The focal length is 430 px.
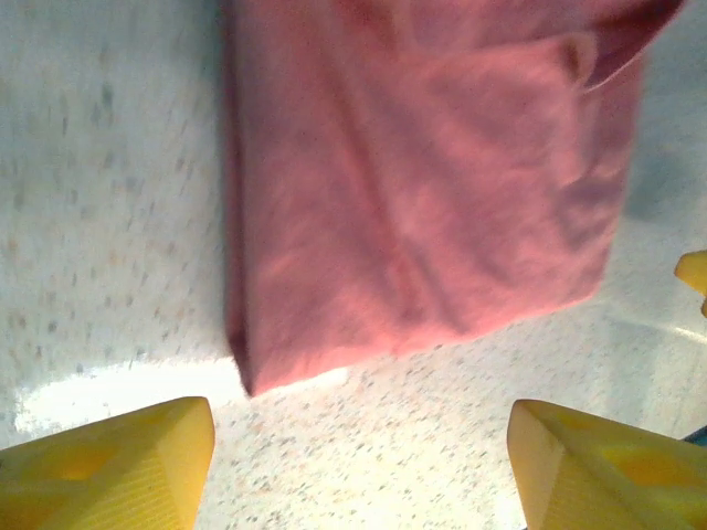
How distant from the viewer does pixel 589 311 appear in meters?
0.327

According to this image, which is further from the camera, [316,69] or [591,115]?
[591,115]

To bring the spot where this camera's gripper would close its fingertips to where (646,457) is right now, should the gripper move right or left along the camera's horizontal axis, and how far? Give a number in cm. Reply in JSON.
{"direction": "right", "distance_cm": 4.7}

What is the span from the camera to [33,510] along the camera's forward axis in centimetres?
5.9

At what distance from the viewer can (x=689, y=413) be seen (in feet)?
1.703

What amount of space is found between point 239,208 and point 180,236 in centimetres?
2.4

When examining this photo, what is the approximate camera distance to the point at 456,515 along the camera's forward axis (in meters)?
0.303

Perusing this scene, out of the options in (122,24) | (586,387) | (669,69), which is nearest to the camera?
(122,24)

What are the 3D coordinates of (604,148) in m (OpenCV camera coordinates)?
(0.144, -0.066, 0.244)

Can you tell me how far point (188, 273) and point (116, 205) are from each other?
0.111 ft

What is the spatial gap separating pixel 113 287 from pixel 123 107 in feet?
0.198

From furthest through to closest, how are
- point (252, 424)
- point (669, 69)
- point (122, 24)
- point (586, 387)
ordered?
point (586, 387) → point (669, 69) → point (252, 424) → point (122, 24)

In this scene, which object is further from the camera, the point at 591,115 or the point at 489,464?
the point at 489,464

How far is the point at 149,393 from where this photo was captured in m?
0.165

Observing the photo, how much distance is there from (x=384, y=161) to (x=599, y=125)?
139 mm

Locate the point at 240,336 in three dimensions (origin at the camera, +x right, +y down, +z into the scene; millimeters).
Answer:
(-45, 29, 171)

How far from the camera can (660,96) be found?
0.988ft

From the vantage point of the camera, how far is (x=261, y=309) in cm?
15.6

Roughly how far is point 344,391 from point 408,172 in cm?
11.2

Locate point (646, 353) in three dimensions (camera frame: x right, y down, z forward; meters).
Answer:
(0.279, 0.085, 0.405)

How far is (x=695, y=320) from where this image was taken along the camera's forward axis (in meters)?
0.450

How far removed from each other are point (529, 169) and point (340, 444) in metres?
0.171

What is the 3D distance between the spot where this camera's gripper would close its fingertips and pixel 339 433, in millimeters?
141

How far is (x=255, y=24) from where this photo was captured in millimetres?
138

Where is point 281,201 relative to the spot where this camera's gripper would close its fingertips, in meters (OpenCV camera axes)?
(-0.027, -0.057, 0.062)

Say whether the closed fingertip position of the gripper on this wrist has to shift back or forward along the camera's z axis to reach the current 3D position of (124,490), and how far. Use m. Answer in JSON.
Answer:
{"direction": "back", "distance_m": 0.032}
